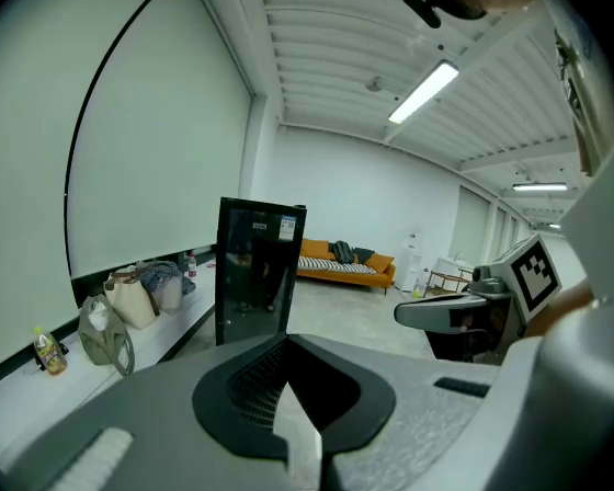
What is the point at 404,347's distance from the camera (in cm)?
139.3

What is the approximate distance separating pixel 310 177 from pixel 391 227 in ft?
6.039

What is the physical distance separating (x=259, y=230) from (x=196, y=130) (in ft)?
3.576

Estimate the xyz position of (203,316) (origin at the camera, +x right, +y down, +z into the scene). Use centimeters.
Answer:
(-87.8, 60.7, 118.0)

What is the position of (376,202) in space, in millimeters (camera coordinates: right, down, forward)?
(1333, -828, 3042)

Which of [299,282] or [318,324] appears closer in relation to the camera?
[318,324]

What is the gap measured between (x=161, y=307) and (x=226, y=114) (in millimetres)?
1778

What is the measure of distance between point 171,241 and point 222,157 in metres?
0.986

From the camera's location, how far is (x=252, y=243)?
0.707 meters

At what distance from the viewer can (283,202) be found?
298.6 centimetres

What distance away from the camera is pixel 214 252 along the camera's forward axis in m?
1.887

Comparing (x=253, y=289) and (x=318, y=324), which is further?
(x=318, y=324)

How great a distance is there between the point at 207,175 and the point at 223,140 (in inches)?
17.16

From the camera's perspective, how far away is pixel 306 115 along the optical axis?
2.628 metres

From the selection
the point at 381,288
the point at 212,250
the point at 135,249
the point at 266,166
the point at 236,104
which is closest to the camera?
the point at 135,249

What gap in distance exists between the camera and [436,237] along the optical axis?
3.185 m

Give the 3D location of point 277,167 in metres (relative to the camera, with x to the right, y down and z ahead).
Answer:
(-0.515, -1.460, 2.881)

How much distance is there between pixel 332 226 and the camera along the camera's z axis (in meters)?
3.095

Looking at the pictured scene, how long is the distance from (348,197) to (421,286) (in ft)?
8.222

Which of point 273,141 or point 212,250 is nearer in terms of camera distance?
point 212,250

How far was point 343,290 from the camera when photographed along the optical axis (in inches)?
102.36

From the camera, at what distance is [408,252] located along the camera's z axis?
306.4 centimetres

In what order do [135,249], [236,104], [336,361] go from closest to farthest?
[336,361]
[135,249]
[236,104]
